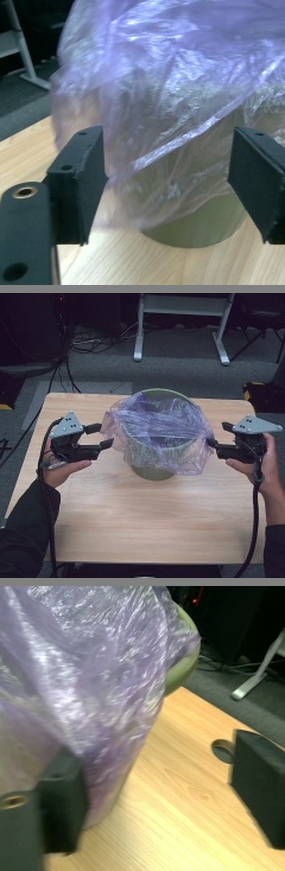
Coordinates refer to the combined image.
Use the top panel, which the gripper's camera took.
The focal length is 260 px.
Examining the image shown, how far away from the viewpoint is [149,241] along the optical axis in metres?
0.28

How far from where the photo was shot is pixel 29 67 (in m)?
1.98

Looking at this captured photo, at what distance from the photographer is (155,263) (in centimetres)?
26.0

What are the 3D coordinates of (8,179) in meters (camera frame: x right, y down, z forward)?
(-0.184, 0.052, 0.358)

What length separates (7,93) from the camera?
1.92 m

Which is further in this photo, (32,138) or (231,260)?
(32,138)

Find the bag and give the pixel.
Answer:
(194, 76)

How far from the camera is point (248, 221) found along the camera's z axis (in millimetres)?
294

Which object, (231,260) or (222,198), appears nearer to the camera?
(222,198)

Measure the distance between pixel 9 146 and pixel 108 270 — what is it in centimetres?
26.7

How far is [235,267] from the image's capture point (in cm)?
25.3

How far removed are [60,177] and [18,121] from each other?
1.73 meters

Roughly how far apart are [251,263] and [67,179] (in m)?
0.25

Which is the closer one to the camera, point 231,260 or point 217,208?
point 217,208

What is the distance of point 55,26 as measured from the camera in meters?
1.79

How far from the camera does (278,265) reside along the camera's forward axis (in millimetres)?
254

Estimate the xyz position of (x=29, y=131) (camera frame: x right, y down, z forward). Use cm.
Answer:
(-19.5, -1.9, 44.7)

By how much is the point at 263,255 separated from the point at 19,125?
1.62m
